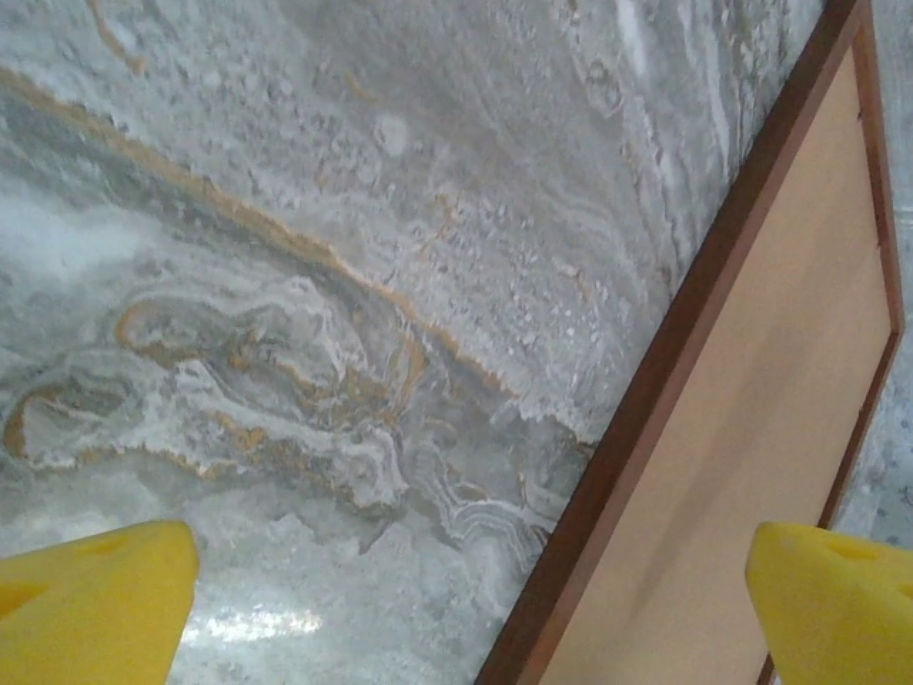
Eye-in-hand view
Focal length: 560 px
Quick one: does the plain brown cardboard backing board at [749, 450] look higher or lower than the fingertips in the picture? Higher.
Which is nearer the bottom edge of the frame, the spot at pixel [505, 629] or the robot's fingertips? The spot at pixel [505, 629].
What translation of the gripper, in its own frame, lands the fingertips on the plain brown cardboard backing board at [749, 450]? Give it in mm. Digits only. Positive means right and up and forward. [+165, -127, +202]
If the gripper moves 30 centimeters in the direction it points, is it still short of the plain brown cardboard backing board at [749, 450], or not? No.
